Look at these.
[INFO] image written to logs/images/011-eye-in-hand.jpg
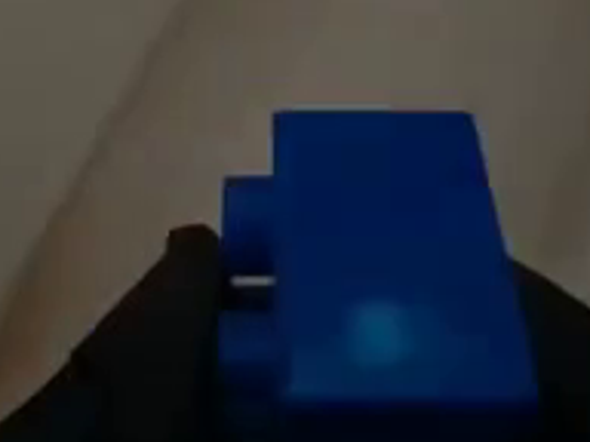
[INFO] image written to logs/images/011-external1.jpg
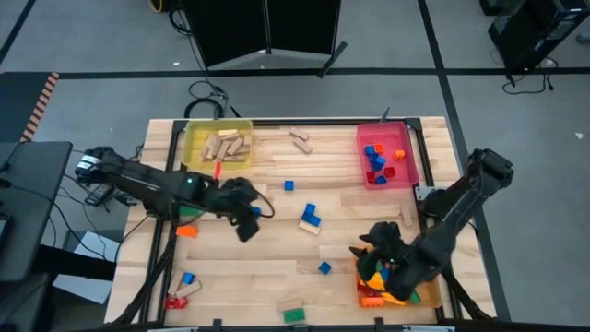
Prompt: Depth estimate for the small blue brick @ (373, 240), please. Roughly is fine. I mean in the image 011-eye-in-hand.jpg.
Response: As far as I can tell, the small blue brick @ (373, 240) is 8 cm from the camera.

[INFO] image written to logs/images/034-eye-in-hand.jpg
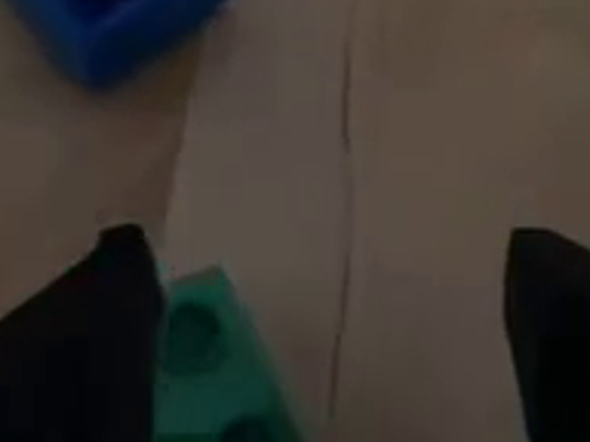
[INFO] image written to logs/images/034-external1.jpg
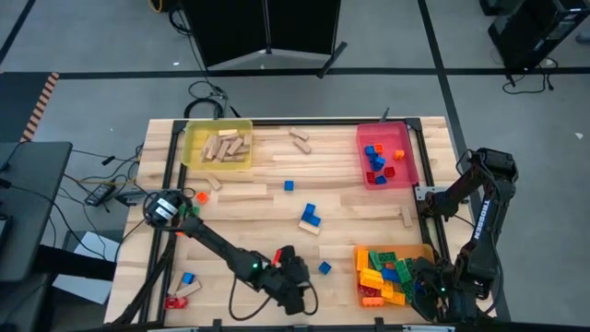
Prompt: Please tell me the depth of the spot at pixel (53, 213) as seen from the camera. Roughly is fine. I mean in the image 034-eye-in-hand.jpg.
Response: Seen from the camera, the spot at pixel (53, 213) lies at a depth of 16 cm.

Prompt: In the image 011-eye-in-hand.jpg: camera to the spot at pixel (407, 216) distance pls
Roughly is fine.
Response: Along the camera's viewing axis, the spot at pixel (407, 216) is 8 cm out.

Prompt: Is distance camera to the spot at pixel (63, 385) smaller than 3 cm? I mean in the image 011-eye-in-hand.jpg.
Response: no

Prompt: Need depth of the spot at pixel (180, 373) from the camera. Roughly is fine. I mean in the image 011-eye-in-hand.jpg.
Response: The camera is separated from the spot at pixel (180, 373) by 7 cm.

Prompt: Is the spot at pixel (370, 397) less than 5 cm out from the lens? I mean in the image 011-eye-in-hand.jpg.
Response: no

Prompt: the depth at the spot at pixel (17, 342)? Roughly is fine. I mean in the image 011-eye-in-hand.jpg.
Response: The z-distance from the camera to the spot at pixel (17, 342) is 26 cm.

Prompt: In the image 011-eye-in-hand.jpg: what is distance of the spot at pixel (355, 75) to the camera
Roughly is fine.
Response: The spot at pixel (355, 75) sits 28 cm from the camera.

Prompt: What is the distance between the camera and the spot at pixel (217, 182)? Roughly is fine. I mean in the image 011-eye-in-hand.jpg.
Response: The range from the camera to the spot at pixel (217, 182) is 27 cm.

